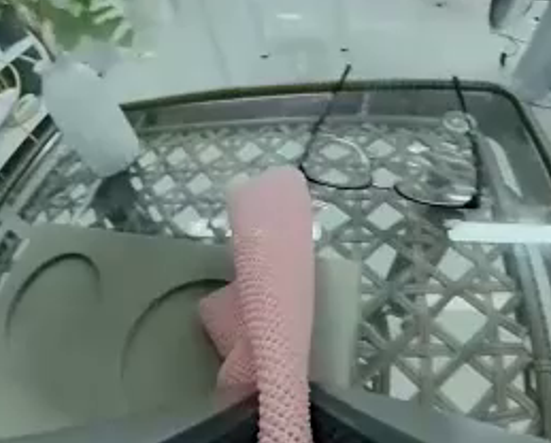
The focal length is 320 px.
Operator: How far off is the spot at pixel x=388, y=20 from whoever took this picture?
A: 2.03m
B: 4.45m
C: 0.92m
D: 0.42m
Robot: A: 2.03m
Operator: Tell me how far into the scene the spot at pixel x=452, y=158 sits, measured from the camera.
A: 0.18m
B: 0.37m
C: 0.26m
D: 0.54m
Robot: C: 0.26m
Operator: At what distance from the camera does the spot at pixel x=39, y=113 appear?
A: 1.86m
B: 4.19m
C: 2.79m
Robot: A: 1.86m
Operator: Compute the depth of the spot at pixel x=241, y=105 in camera coordinates.
A: 0.24m
B: 0.37m
Robot: B: 0.37m
